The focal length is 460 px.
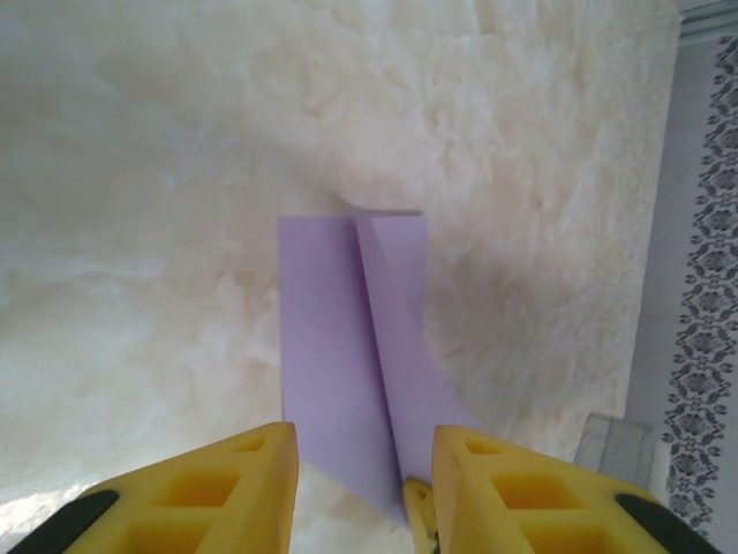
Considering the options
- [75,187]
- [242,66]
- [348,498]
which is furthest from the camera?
[348,498]

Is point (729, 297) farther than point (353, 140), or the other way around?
point (729, 297)

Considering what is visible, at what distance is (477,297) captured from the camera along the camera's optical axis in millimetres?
307

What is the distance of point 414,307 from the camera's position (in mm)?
257

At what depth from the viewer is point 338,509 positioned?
0.230m

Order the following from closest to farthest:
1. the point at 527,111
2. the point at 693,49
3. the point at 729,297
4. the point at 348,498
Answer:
the point at 348,498
the point at 527,111
the point at 729,297
the point at 693,49

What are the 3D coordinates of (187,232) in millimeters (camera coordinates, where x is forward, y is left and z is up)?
(158, 61, 17)

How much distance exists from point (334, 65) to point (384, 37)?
0.125 ft

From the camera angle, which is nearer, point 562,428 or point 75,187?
point 75,187

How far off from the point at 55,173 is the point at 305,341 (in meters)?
0.112

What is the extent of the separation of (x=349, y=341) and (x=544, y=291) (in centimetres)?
23.3

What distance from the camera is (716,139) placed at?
65.8 cm

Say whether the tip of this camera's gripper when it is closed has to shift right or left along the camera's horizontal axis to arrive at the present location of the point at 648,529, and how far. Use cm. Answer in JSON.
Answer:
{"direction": "right", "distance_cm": 3.6}

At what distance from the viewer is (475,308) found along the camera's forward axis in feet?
1.004

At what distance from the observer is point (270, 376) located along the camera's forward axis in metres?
0.191

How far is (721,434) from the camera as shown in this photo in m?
0.624

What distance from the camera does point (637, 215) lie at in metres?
0.574

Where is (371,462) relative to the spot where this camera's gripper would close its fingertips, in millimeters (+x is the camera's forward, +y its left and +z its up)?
(151, -5, -64)

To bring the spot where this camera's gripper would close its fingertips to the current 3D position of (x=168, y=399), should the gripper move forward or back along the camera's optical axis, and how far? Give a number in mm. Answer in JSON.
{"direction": "forward", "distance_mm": 66}

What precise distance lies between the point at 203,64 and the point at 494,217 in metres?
0.215

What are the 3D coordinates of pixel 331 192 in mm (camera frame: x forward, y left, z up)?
(204, 13, 40)

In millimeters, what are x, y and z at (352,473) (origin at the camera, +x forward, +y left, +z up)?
(234, 5, -100)

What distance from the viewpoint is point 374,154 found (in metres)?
0.221

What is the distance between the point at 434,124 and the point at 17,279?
20.6 cm

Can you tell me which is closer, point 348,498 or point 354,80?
point 354,80

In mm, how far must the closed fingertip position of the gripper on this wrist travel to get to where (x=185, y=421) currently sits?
98

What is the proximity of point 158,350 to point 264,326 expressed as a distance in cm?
4.3
